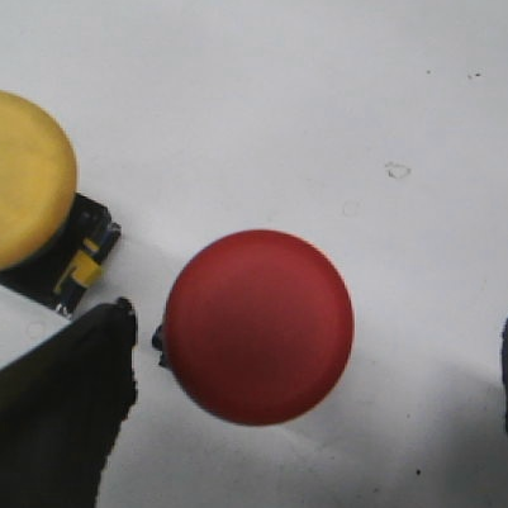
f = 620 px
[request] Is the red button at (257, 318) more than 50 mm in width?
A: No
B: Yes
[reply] A
